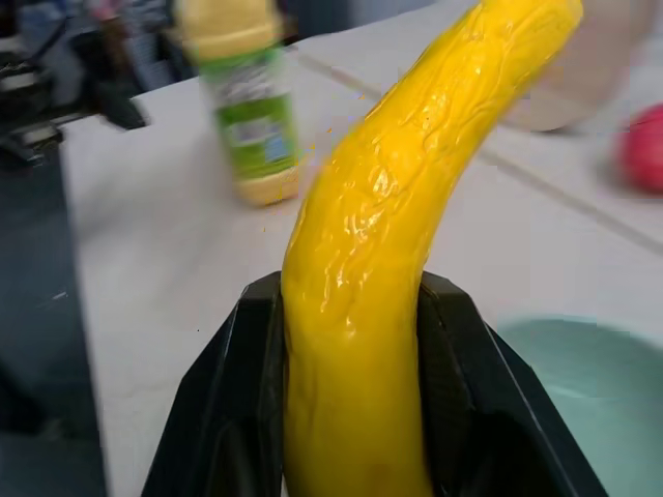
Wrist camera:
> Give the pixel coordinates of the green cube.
not in the image
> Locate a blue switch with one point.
not in this picture
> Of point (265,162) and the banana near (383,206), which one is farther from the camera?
point (265,162)
